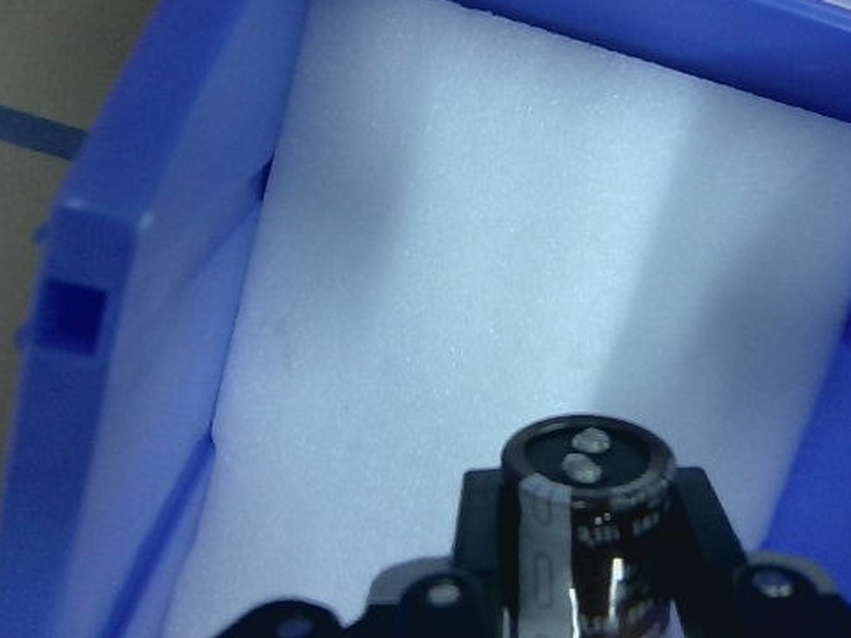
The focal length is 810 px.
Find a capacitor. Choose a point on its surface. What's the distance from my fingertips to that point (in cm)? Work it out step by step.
Where the fingertips would meet: at (584, 518), depth ≈ 16.0 cm
Capacitor: at (586, 477), depth ≈ 13.7 cm
Ahead = object depth - fingertip depth = 13.7 - 16.0 = -2.3 cm
Right of the fingertips ≈ -0.1 cm
Down from the fingertips ≈ -1.5 cm
Total distance = √(ahead² + right² + down²) = √((-2.3)² + (-0.1)² + (-1.5)²) = 2.7 cm
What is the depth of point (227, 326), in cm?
23.2
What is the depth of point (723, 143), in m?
0.252
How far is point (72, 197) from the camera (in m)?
0.139
